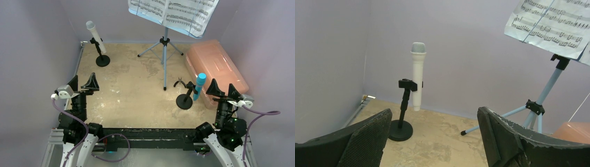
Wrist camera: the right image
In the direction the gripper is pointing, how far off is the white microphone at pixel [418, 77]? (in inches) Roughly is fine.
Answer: Approx. 11 in.
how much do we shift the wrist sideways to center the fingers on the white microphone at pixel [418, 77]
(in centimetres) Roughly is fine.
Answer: 8 cm left.
